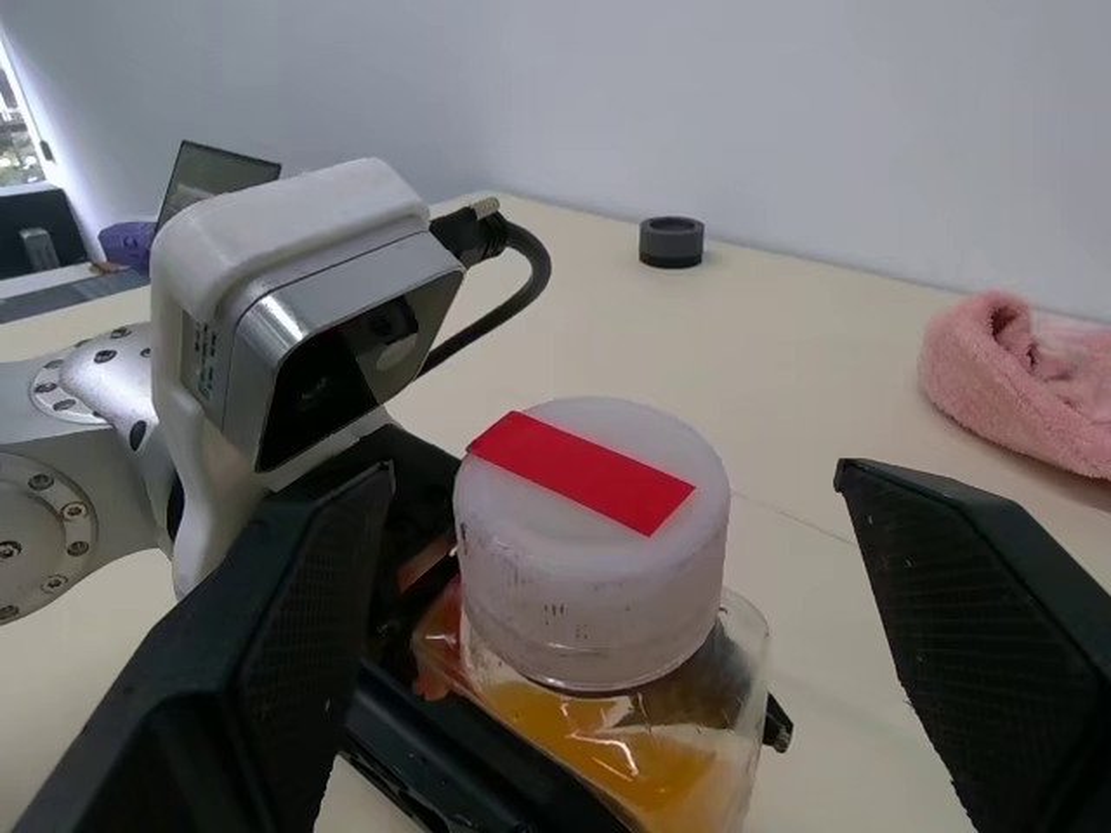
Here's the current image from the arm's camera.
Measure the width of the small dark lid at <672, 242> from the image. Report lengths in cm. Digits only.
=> 5.8
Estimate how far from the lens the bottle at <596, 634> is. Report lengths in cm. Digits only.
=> 9.3
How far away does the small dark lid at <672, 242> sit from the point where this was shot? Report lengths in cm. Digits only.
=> 64.0
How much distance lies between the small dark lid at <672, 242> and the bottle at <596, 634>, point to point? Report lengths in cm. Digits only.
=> 59.1
